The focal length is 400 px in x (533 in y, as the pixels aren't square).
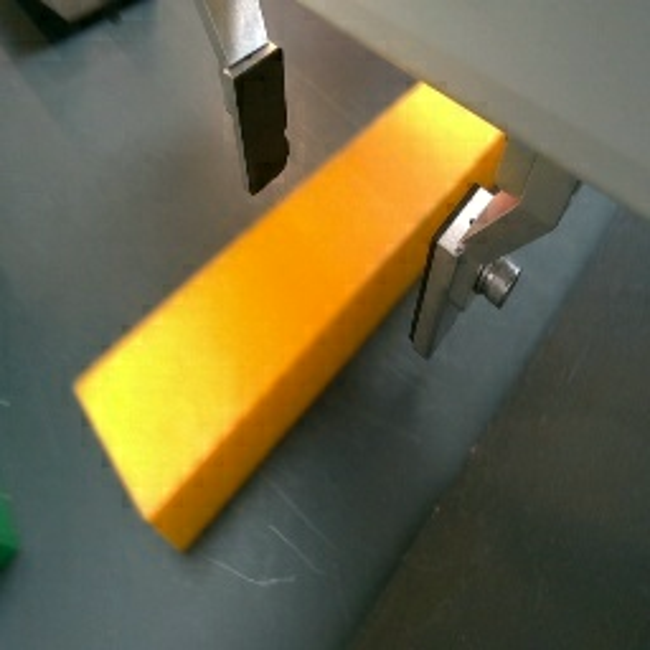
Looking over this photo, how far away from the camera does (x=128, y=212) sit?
18.0cm

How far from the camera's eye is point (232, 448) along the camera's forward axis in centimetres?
11.0

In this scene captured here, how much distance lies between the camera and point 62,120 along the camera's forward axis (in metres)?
0.202

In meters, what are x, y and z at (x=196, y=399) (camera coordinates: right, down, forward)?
(-0.033, 0.015, 0.107)

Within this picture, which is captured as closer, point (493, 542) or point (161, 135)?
point (493, 542)

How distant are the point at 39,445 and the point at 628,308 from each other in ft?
0.686

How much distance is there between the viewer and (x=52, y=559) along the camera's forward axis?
0.123 metres

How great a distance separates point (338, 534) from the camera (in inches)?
5.10

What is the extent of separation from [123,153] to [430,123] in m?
0.146

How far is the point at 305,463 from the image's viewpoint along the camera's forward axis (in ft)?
0.454

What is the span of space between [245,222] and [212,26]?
65 mm

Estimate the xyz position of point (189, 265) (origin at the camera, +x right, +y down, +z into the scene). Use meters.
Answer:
(-0.055, -0.019, 0.169)

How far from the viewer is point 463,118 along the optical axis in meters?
0.160

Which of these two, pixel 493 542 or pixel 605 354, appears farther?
pixel 605 354

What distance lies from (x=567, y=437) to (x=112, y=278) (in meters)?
0.172

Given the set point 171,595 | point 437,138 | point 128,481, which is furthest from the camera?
point 437,138

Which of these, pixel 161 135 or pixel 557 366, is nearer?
pixel 557 366

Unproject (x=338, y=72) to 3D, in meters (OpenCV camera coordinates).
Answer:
(0.012, -0.110, 0.229)

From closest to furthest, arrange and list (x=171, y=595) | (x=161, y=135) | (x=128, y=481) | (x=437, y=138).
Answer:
1. (x=128, y=481)
2. (x=171, y=595)
3. (x=437, y=138)
4. (x=161, y=135)

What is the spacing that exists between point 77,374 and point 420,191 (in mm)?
136

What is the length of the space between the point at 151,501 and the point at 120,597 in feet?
0.139

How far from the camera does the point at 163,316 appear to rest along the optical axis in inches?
4.63

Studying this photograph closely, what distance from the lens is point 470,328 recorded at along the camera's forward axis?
0.537 ft
